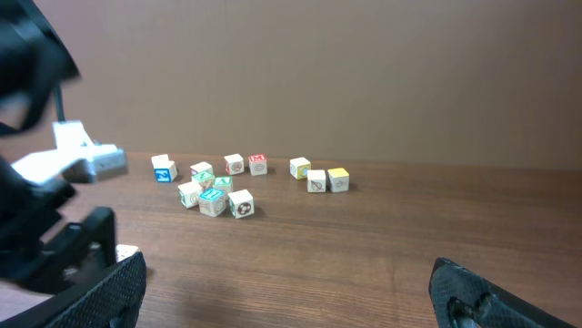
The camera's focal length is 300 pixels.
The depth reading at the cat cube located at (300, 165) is 54.5 centimeters.
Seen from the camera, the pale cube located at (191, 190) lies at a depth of 46.9 centimeters.
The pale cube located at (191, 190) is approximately 3.6 centimeters in width.
